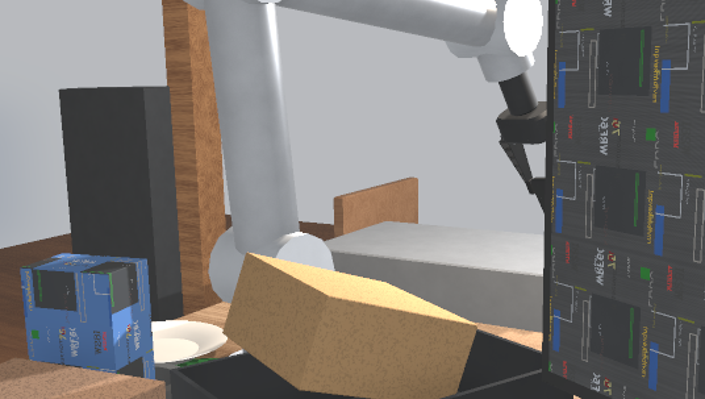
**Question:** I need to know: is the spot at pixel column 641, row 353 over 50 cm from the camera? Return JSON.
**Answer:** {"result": true}

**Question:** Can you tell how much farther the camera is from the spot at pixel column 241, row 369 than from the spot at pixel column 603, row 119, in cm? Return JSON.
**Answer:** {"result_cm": 16.0}

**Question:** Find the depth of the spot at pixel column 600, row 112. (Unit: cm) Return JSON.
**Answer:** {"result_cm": 65.2}

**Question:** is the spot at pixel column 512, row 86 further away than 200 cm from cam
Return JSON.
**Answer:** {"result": false}

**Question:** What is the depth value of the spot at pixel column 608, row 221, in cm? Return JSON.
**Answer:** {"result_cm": 65.5}

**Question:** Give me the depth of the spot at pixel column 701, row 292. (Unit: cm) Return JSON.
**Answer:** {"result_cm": 58.9}

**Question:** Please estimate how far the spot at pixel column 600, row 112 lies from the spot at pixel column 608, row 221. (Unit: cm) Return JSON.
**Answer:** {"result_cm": 8.0}

